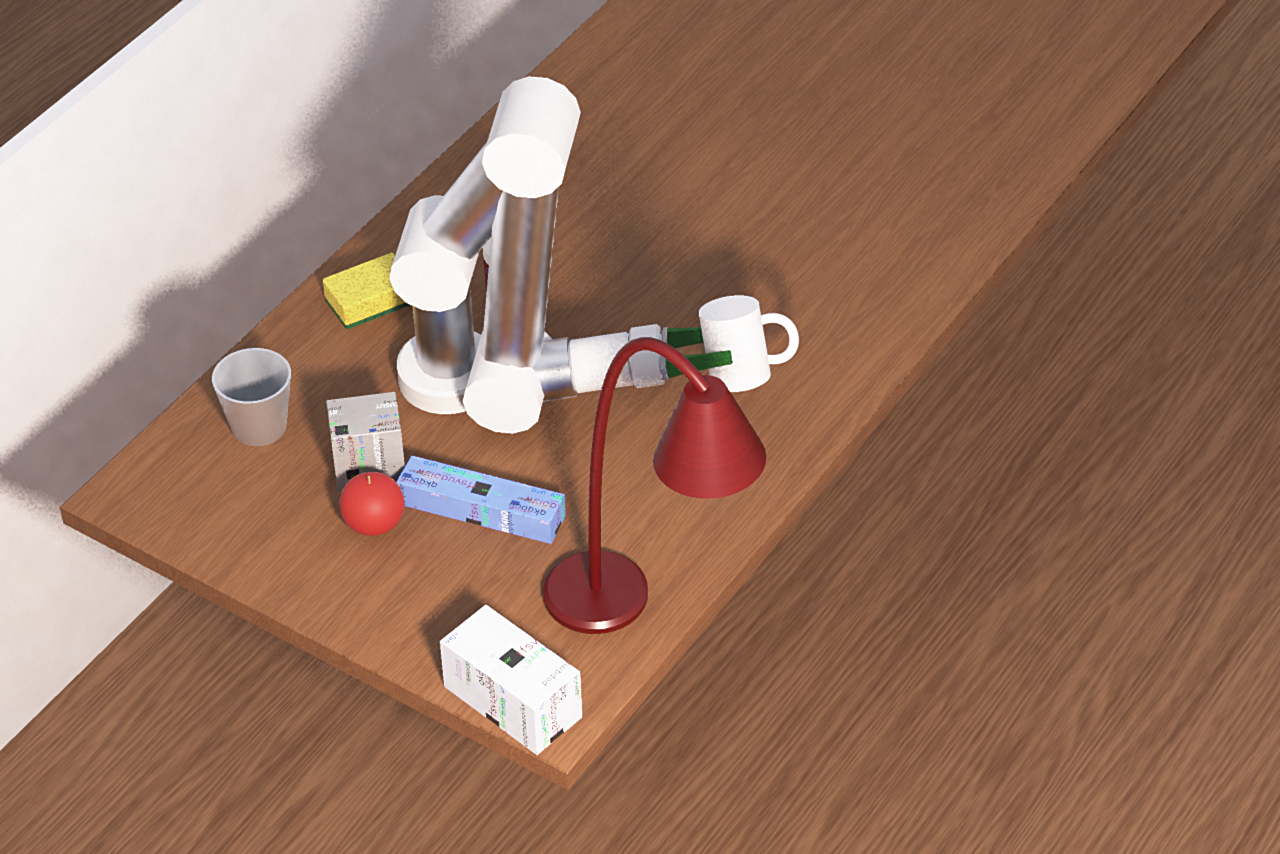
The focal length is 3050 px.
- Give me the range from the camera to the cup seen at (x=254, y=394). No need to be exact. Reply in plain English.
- Around 3.4 metres.
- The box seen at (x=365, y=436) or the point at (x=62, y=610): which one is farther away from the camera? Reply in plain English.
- Looks like the point at (x=62, y=610).
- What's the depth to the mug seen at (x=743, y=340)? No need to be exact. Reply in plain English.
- Roughly 3.3 metres.
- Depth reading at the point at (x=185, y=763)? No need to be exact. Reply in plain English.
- Approximately 3.8 metres.
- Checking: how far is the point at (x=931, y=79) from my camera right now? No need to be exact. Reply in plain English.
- Approximately 3.8 metres.
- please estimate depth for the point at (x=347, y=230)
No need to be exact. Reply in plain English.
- Approximately 4.1 metres.
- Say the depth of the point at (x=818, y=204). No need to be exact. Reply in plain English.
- It's about 3.6 metres away.
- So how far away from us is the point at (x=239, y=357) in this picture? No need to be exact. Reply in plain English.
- Close to 3.4 metres.
